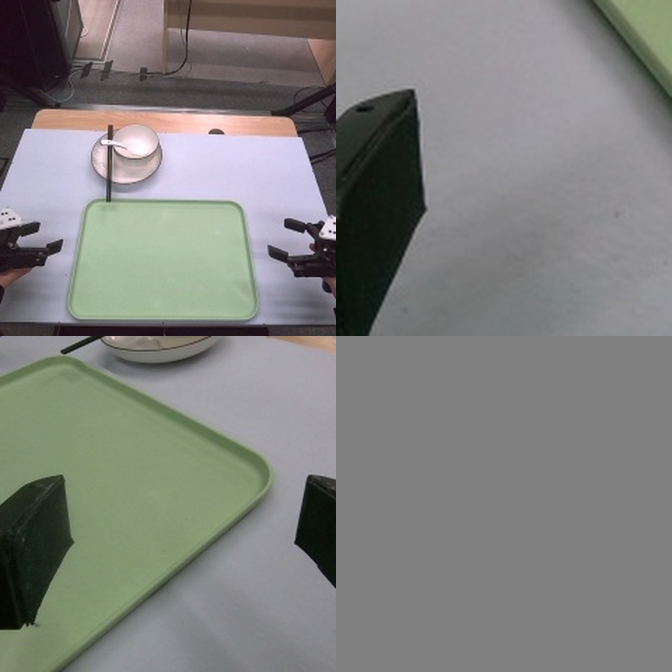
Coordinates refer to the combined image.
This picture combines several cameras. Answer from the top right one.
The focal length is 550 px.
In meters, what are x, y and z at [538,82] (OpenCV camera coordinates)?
(0.011, -0.026, 0.167)

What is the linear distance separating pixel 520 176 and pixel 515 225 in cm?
1.4

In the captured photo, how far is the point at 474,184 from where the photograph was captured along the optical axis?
0.155 metres

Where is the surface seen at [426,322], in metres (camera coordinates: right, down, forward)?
(-0.018, 0.037, 0.141)

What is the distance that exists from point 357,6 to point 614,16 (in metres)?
0.081

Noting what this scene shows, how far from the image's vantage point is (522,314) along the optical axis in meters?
0.142

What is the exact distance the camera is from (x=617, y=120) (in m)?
0.164

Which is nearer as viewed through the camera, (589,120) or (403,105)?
(403,105)

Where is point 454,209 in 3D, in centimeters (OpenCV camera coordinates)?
(-1.3, 1.1, 15.2)

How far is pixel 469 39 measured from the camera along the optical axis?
0.173 metres

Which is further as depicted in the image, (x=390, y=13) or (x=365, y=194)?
(x=390, y=13)

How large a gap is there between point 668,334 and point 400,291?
0.223 ft

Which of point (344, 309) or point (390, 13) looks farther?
point (390, 13)

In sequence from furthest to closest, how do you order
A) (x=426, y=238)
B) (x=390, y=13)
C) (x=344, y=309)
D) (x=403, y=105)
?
(x=390, y=13)
(x=426, y=238)
(x=403, y=105)
(x=344, y=309)

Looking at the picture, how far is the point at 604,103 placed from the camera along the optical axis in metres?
0.166

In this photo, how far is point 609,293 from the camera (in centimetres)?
14.5

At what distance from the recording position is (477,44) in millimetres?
172

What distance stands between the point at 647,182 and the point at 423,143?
0.065m

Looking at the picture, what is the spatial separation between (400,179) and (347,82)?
8.2cm

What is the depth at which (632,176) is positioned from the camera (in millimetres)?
157

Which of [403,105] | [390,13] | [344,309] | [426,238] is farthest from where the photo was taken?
[390,13]

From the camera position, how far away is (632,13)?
0.176 m

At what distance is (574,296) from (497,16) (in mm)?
90
